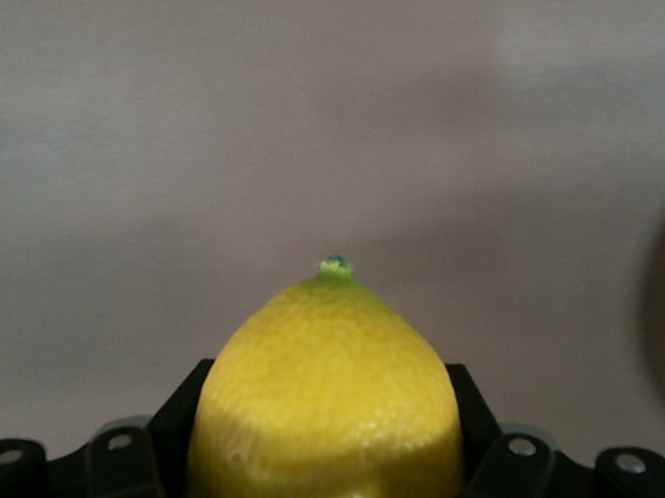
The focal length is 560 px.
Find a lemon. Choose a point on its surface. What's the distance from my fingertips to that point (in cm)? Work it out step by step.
Where the fingertips would meet: pixel (332, 402), depth: about 16.4 cm
Lemon: pixel (326, 429), depth: about 10.3 cm
Ahead = object depth - fingertip depth = 10.3 - 16.4 = -6.1 cm
Right of the fingertips: about 0.3 cm
Down from the fingertips: about -1.8 cm
Total distance = sqrt(ahead^2 + right^2 + down^2) = sqrt((-6.1)^2 + 0.3^2 + (-1.8)^2) = 6.4 cm
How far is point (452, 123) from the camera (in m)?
0.29
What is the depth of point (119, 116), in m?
0.28
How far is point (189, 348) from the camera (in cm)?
29.8
